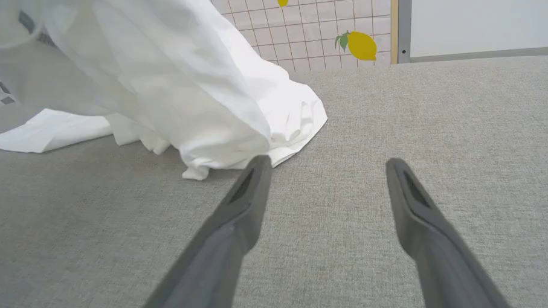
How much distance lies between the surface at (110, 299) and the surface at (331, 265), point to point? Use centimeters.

12.5 centimeters

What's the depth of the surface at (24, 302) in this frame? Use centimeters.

19.7 centimeters

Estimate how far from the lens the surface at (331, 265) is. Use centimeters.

16.3 centimeters

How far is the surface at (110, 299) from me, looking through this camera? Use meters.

0.183 meters

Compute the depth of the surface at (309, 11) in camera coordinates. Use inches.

31.2 inches

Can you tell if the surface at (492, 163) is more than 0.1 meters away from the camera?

yes

